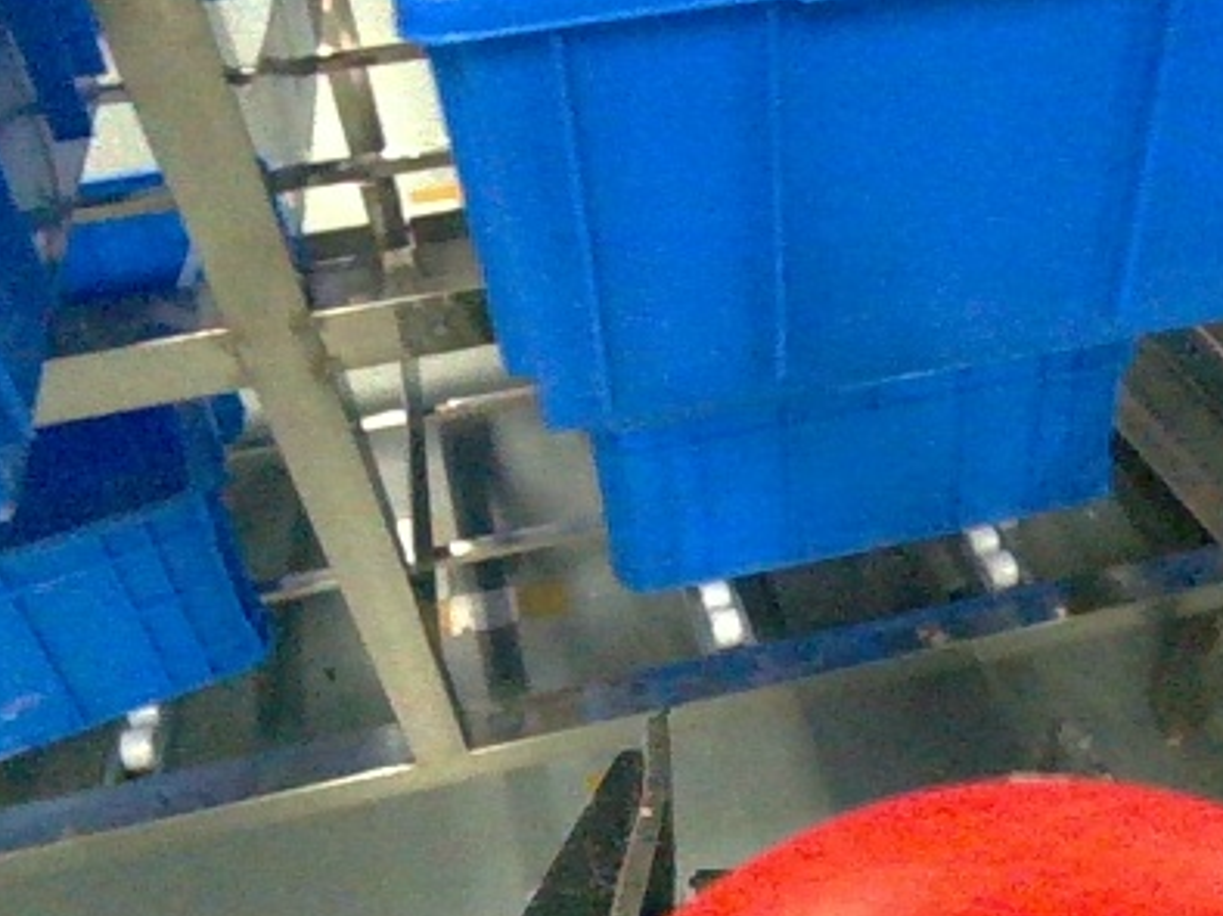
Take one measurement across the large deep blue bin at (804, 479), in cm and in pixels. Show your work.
True size: about 40.1 cm
Endpoints: (608, 515), (1112, 424)
Apparent size = sqrt((1112 - 608)^2 + (515 - 424)^2) = 512 px
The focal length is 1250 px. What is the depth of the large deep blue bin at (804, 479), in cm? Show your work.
Depth = focal length * true size / apparent size = 1250 * 40.1 / 512 = 97.9 cm
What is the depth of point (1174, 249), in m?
0.47
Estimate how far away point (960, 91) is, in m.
0.41
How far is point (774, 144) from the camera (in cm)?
40.3
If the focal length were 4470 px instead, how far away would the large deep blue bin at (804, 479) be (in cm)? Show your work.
Depth = focal length * true size / apparent size = 4470 * 40.1 / 512 = 350.1 cm
